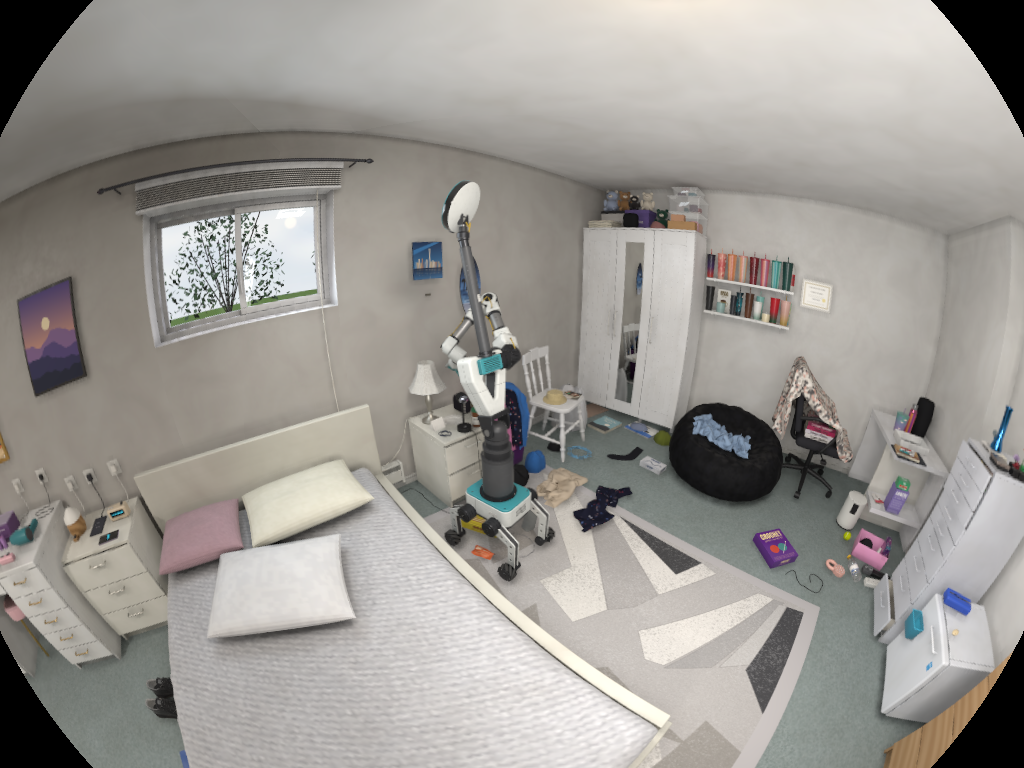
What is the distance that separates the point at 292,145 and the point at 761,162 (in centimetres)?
283.4

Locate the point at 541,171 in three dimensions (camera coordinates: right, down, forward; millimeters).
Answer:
(255, -1836, 2564)

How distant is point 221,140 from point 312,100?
0.572 metres

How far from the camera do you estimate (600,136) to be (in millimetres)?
1688

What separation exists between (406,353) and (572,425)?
57.47 inches

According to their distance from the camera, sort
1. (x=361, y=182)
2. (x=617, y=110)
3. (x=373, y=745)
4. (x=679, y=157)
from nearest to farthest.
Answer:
(x=373, y=745)
(x=617, y=110)
(x=361, y=182)
(x=679, y=157)

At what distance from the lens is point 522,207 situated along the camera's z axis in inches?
99.66

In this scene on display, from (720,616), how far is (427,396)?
2.157 metres

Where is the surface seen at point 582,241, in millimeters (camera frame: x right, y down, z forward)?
(710, -1436, 3202)

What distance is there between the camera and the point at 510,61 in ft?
2.961

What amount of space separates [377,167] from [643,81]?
1.508 metres

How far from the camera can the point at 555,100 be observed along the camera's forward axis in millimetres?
1248

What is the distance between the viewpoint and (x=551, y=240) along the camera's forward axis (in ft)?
9.432

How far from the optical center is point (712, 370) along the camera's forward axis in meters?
3.005

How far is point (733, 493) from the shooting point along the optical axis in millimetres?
1975

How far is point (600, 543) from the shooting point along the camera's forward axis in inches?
72.42

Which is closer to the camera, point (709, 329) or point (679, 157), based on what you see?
point (679, 157)

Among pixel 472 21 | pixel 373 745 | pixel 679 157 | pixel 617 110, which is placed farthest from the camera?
pixel 679 157

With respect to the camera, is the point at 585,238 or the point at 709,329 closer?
the point at 709,329

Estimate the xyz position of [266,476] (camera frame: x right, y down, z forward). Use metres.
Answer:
(-1.346, 0.507, 1.496)

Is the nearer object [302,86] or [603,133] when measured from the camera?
[302,86]

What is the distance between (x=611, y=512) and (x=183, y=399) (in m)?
2.636

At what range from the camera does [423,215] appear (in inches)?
77.30
